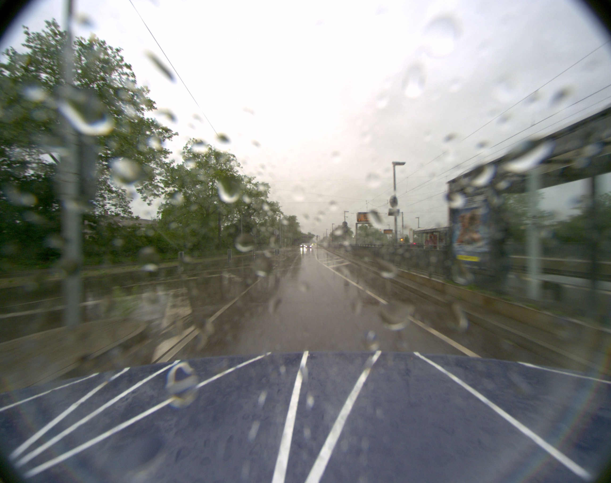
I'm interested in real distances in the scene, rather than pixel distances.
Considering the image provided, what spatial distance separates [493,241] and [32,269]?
23235 millimetres

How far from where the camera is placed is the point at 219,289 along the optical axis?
816 cm

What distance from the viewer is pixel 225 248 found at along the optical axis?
109ft

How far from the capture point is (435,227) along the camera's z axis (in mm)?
24118

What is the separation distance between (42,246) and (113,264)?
154 inches

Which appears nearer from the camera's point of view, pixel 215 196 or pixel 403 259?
pixel 403 259

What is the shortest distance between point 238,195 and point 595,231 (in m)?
27.2

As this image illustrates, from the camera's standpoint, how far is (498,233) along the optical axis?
3926mm

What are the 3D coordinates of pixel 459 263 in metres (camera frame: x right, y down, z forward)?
(3.62, 0.45, 5.10)

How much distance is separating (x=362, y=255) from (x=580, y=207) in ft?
94.6

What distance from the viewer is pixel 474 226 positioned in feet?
15.1

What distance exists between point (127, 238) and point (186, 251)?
6.61 meters

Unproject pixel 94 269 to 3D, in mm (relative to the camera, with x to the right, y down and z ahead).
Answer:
(-14798, 1755, 14958)

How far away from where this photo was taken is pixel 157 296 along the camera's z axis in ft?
24.5

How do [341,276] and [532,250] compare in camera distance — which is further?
[341,276]

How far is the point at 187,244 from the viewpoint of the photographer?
25543mm

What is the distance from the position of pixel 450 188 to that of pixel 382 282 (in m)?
4.52

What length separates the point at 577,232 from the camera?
24.4 meters

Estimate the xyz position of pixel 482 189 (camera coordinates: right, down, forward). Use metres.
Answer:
(3.61, -1.12, 4.40)

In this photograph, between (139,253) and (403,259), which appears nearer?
(403,259)

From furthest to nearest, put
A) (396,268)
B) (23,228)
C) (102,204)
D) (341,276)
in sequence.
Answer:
(102,204) → (23,228) → (341,276) → (396,268)

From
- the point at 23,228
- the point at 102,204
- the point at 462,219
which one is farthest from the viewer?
the point at 102,204

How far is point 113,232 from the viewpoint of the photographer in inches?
755
